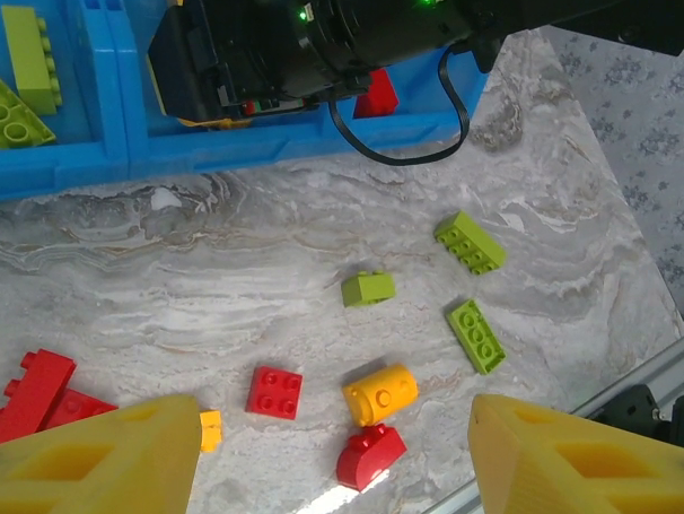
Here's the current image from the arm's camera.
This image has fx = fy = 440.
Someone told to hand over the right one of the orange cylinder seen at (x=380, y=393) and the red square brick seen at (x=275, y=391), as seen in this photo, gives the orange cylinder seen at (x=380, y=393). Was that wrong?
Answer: no
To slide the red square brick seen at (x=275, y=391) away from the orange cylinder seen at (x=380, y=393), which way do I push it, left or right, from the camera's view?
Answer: left
